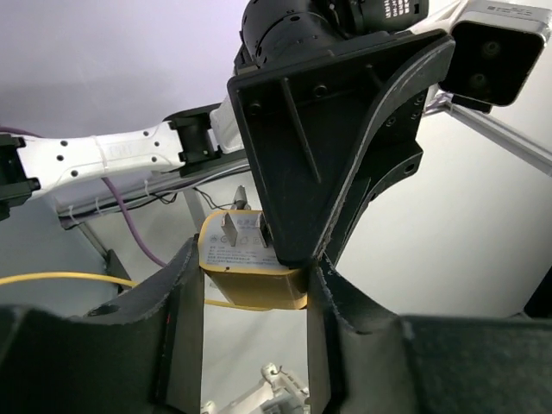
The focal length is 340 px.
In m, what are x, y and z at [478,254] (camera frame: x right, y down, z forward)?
(1.007, 0.226, 1.655)

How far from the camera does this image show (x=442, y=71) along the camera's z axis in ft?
0.493

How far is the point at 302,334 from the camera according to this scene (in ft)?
4.919

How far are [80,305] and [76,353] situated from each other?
0.730 m

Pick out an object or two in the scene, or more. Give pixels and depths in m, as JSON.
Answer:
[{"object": "yellow plug", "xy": [246, 260], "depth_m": 0.121}]

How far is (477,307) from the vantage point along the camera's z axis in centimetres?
206.8

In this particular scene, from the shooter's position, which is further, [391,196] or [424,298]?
[424,298]

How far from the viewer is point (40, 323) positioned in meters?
0.041

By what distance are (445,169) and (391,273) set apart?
0.548 m

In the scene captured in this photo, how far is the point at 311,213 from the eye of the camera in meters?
0.121

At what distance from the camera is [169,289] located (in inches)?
3.55

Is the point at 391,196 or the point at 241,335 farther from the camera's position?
the point at 241,335

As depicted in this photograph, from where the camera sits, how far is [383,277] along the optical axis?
4.980 feet

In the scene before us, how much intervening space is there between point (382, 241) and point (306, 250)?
130.5 cm

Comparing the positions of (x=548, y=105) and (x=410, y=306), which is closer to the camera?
(x=548, y=105)

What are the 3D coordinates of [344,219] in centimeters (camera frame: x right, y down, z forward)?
(3.5, 0.5, 17.1)

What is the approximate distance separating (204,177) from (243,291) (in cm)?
60.2

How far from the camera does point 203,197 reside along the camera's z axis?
2.606 feet
